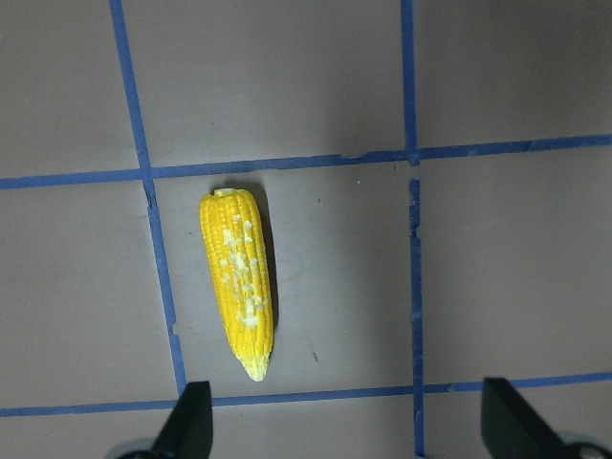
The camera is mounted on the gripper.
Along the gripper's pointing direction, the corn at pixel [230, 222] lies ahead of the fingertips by 8 in.
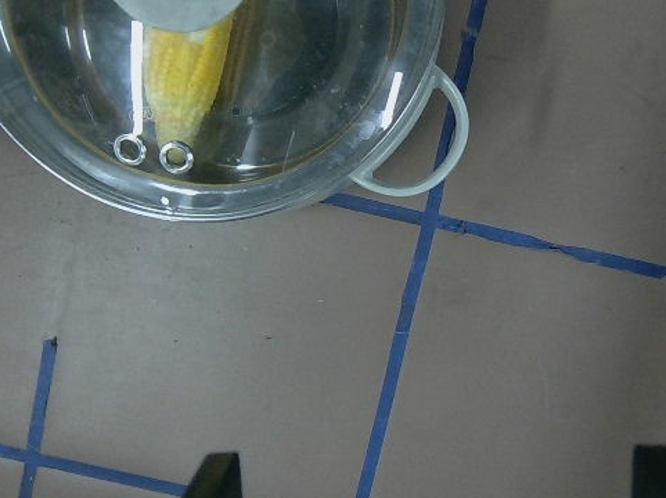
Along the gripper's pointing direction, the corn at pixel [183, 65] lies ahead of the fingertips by 8 in.
